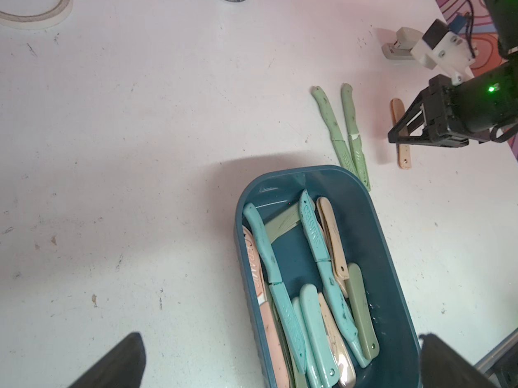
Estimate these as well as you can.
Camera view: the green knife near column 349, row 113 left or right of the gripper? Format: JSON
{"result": "right"}
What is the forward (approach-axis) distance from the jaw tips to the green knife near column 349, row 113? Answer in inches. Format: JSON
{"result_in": 14.7}
